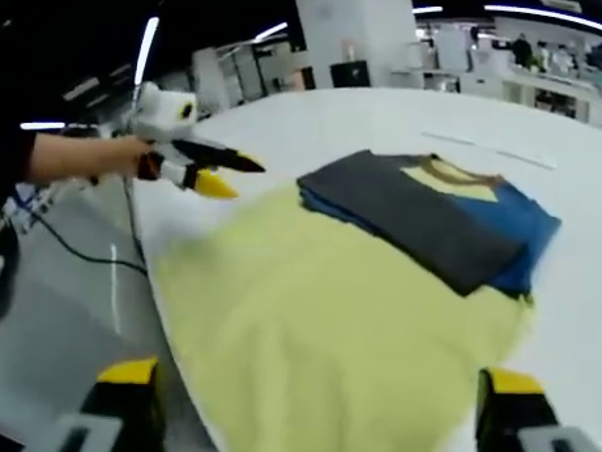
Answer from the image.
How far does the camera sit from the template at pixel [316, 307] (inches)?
The camera is 8.7 in from the template at pixel [316, 307].
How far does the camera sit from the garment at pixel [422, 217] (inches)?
The camera is 11.0 in from the garment at pixel [422, 217].
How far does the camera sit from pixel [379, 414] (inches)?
The camera is 5.3 in from pixel [379, 414].
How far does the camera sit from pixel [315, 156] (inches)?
The camera is 21.0 in from pixel [315, 156].
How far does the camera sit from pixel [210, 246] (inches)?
The camera is 13.4 in from pixel [210, 246].
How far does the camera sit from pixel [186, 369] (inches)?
The camera is 7.6 in from pixel [186, 369].
